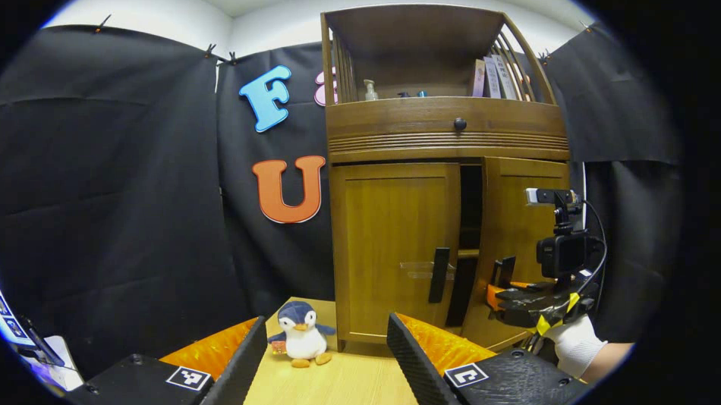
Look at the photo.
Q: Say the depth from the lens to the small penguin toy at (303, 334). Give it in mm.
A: Roughly 497 millimeters from the viewpoint.
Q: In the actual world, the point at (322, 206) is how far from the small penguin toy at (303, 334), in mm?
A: Approximately 527 millimeters.
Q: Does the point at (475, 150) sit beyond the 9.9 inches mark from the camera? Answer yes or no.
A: Yes.
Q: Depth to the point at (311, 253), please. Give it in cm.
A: Maybe 91.8 centimeters.
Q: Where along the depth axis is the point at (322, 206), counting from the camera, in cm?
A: About 89.4 centimeters from the camera.
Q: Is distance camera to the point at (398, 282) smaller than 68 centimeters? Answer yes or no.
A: Yes.
